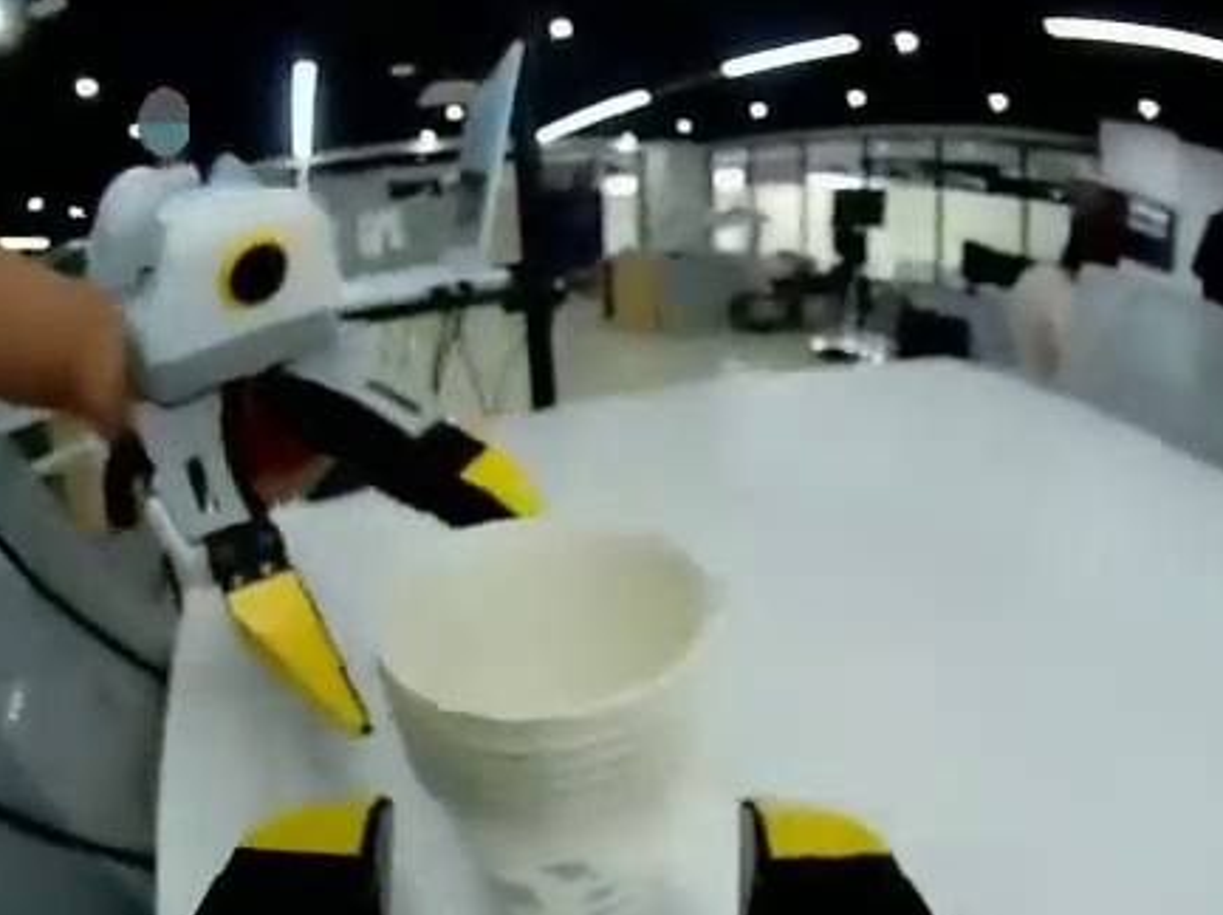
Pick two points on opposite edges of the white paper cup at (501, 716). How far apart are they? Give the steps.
Real size: about 5.8 cm
Edge pixels: (390, 702), (690, 740)
Apparent size = sqrt((690 - 390)^2 + (740 - 702)^2) = 302 px
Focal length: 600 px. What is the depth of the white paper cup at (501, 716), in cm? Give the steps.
Depth = focal length * real size / apparent size = 600 * 5.8 / 302 = 11.5 cm
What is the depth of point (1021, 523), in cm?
36.7
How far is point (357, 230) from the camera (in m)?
5.651
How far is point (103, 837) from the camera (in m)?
0.176
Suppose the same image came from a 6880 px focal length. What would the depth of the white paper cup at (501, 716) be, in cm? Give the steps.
Depth = focal length * real size / apparent size = 6880 * 5.8 / 302 = 132.1 cm
